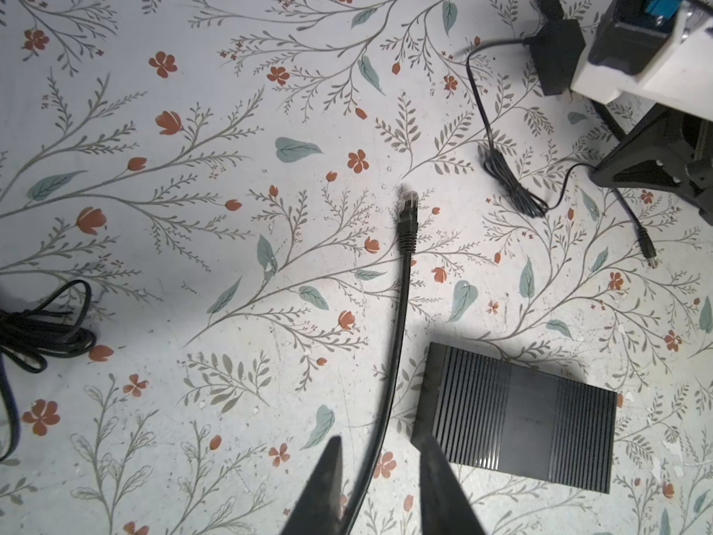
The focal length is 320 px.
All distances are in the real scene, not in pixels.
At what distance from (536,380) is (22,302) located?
1.043ft

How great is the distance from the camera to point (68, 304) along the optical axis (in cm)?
19.8

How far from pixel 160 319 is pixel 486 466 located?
22.2 centimetres

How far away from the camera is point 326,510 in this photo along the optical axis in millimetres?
67

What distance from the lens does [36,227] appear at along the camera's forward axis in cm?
20.1

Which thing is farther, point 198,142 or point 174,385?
point 198,142

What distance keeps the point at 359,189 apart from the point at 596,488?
0.257 metres

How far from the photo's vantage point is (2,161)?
0.204m

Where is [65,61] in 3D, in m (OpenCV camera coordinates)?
(-0.182, -0.122, 0.218)

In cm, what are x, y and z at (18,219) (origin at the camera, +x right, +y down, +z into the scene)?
(-19.5, -2.6, 20.1)

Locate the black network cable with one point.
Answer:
(397,333)

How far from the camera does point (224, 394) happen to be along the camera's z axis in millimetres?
203

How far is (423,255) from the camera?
0.238 meters

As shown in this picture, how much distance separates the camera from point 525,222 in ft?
0.842

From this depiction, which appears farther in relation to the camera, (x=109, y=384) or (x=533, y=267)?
(x=533, y=267)

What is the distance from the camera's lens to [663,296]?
0.269 meters

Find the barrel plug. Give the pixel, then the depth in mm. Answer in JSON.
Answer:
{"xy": [648, 253], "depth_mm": 271}

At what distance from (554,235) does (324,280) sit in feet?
0.645
